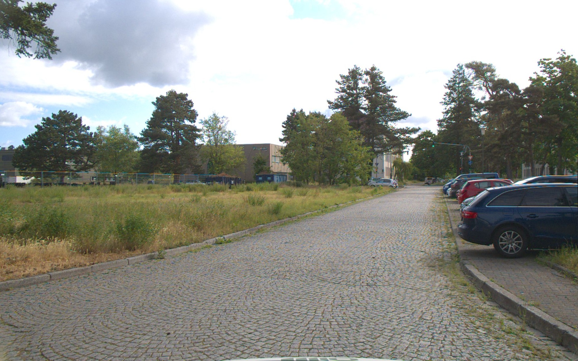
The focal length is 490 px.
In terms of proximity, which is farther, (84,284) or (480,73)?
(480,73)

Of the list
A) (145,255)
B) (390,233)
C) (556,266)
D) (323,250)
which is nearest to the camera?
(556,266)

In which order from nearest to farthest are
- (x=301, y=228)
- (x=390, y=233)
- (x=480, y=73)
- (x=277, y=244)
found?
1. (x=277, y=244)
2. (x=390, y=233)
3. (x=301, y=228)
4. (x=480, y=73)

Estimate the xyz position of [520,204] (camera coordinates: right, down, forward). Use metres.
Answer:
(4.56, 0.51, 9.79)

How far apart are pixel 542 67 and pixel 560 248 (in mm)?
73494

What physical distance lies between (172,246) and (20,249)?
3.09 meters

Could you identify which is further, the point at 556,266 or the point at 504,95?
the point at 504,95

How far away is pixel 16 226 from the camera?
1132 centimetres

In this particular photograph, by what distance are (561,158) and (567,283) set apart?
2923 inches

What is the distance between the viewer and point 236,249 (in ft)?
36.8

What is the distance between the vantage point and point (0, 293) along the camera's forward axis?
7208 millimetres

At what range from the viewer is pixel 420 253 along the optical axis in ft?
34.6

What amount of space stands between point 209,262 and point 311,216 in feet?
40.7

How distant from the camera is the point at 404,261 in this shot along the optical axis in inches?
368

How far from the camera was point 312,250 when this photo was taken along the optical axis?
10.7m

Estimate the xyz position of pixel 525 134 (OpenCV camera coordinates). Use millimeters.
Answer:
(29372, -5238, 61564)

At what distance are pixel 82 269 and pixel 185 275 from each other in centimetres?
202

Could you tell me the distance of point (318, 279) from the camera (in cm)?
761

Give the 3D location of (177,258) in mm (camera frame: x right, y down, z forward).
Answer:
(-2418, 1601, 10120)

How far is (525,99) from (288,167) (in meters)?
32.5

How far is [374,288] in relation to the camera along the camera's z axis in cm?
695

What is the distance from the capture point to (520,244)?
9.72 metres

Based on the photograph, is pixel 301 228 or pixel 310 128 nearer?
pixel 301 228
